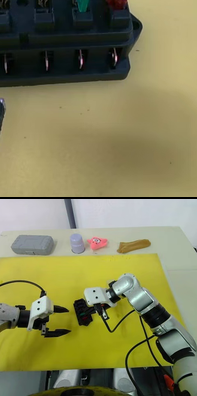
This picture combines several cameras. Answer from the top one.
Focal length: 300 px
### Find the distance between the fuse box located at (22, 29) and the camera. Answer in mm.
118

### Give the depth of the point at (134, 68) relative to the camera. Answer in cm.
14.8

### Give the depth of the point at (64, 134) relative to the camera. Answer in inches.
5.1

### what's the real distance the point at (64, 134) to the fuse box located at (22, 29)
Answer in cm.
4.8

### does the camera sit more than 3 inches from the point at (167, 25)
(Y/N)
Y

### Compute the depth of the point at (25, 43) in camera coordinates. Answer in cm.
12.2

